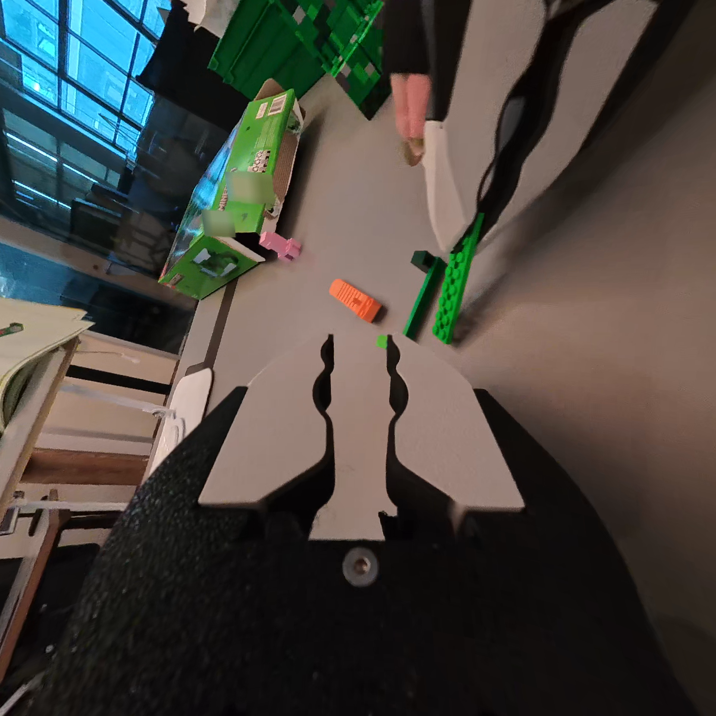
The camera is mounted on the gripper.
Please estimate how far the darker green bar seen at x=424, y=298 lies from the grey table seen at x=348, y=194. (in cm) 18.2 cm
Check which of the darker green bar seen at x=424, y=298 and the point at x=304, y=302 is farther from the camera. the point at x=304, y=302
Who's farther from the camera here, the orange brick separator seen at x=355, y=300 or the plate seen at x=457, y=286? the orange brick separator
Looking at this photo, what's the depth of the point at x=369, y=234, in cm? 25.5 cm
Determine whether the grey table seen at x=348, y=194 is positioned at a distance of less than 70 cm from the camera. yes
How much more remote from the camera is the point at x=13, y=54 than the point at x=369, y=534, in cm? 320.5 cm
